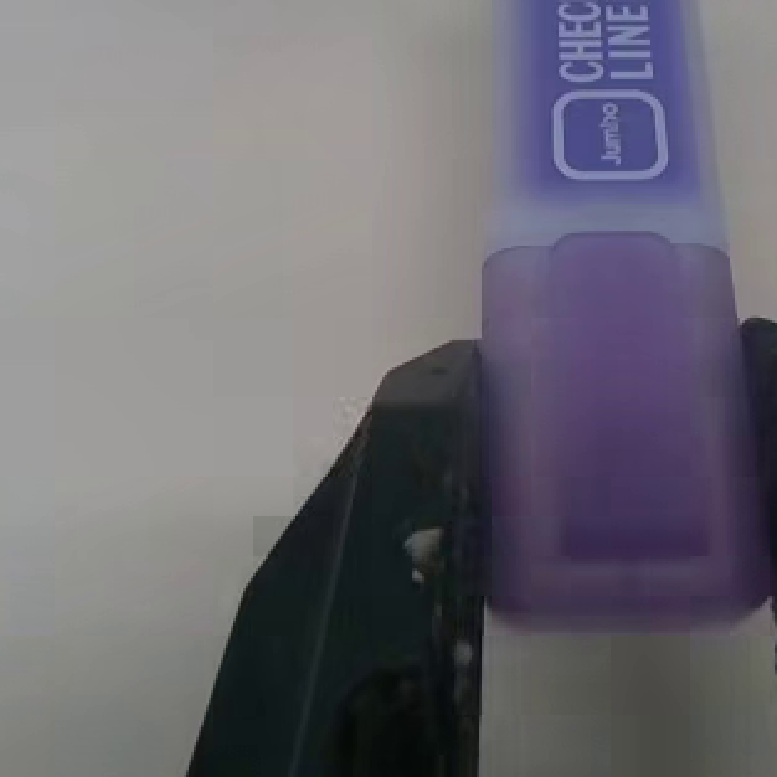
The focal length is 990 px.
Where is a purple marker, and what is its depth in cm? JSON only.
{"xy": [621, 477], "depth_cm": 8.4}
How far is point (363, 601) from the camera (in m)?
0.062
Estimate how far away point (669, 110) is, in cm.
10.4
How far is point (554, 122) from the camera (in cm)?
10.3
